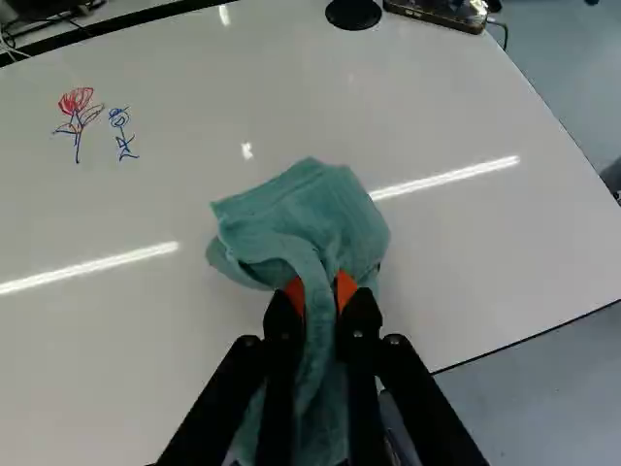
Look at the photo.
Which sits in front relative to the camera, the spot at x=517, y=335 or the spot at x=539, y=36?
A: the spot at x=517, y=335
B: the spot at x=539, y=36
A: the spot at x=517, y=335
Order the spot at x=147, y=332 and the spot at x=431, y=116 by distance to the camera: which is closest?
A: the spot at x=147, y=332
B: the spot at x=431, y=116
A: the spot at x=147, y=332
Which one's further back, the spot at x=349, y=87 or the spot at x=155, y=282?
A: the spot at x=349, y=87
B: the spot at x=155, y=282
A: the spot at x=349, y=87
